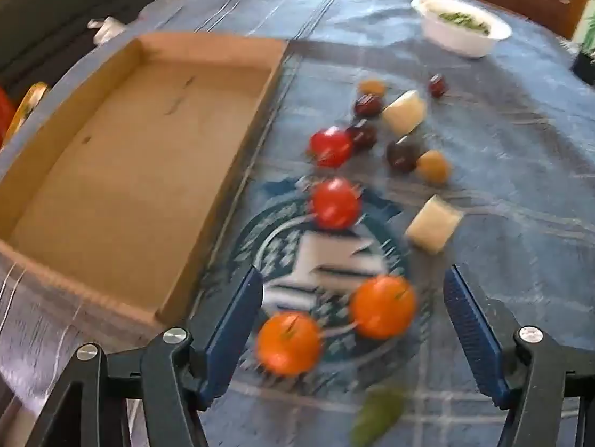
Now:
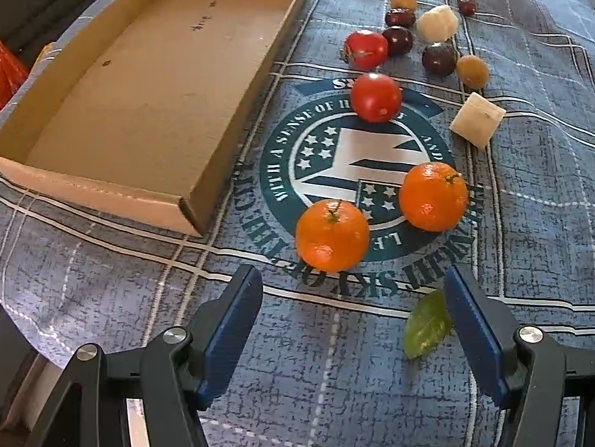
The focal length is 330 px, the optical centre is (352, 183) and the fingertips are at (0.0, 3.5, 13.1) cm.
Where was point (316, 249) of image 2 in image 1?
[275, 355]
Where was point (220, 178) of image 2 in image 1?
[191, 281]
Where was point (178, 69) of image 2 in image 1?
[153, 157]
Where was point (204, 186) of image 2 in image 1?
[176, 295]
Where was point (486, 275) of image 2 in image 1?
[432, 375]
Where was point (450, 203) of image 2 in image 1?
[399, 314]
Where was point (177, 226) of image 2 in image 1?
[153, 326]
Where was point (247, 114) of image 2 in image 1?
[216, 215]
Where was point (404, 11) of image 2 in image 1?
[372, 99]
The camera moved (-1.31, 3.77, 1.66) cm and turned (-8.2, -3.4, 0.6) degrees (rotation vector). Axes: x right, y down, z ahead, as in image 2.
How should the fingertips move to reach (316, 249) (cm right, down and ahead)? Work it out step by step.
In image 1: (275, 355)
Lens distortion: too large to triangulate
Estimated depth ≈ 14.1 cm
Right of the camera = (x - centre x) · depth / focal length = (316 - 352) · 14.1 / 330 = -1.5 cm
Down from the camera = (y - centre y) · depth / focal length = (249 - 183) · 14.1 / 330 = 2.8 cm
Offset = (right, down, depth) - fingertips = (-1.5, 2.8, 14.1) - (0.0, 3.5, 13.1) = (-1.5, -0.7, 1.0) cm
Between the fingers? maybe
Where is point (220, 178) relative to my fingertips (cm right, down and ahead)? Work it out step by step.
In image 1: (191, 281)
Lens distortion: too large to triangulate
Estimated depth ≈ 16.5 cm
Right of the camera ≈ -7.0 cm
Down from the camera ≈ -0.3 cm
Offset = (right, down, depth) - fingertips = (-7.0, -0.3, 16.5) - (0.0, 3.5, 13.1) = (-7.0, -3.8, 3.4) cm
Between the fingers? no
